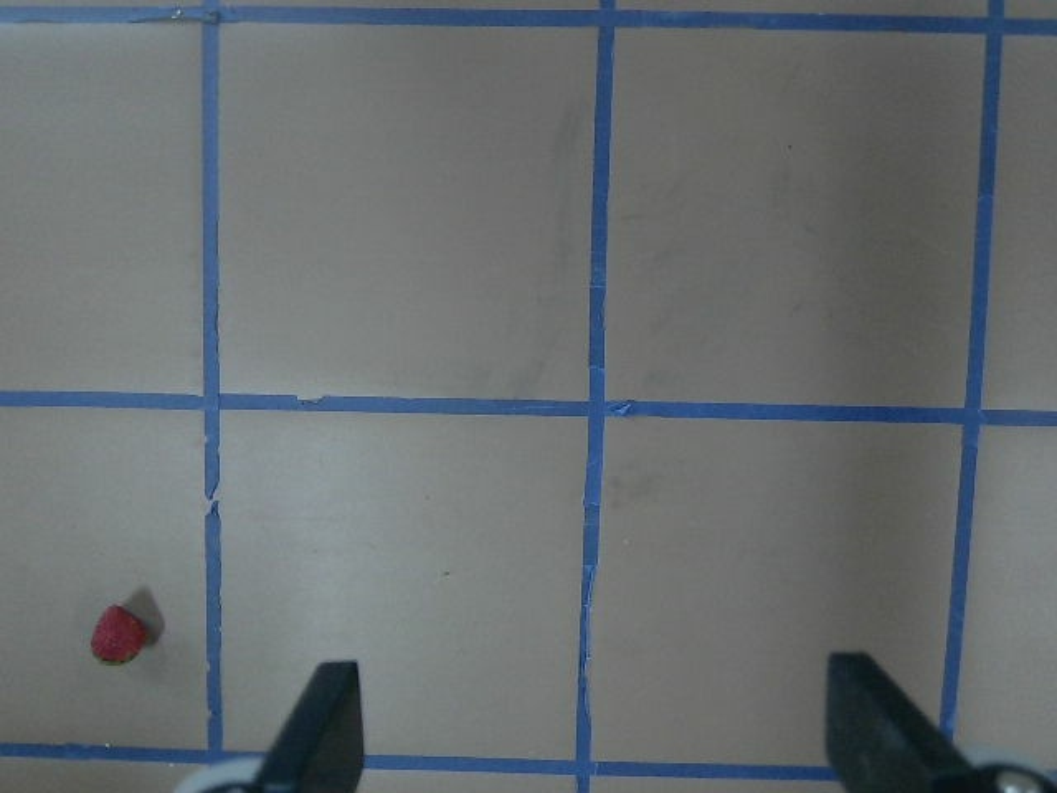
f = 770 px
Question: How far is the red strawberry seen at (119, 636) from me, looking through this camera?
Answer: Roughly 18.5 inches.

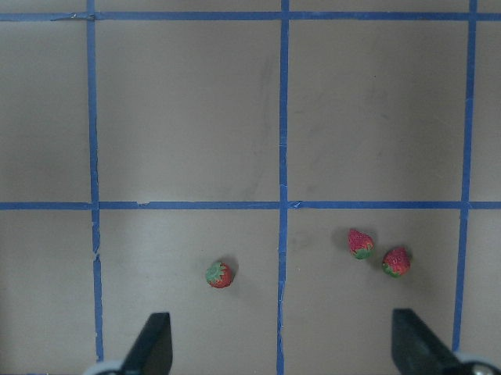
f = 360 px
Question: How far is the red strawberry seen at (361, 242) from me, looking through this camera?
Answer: Roughly 17.5 inches.

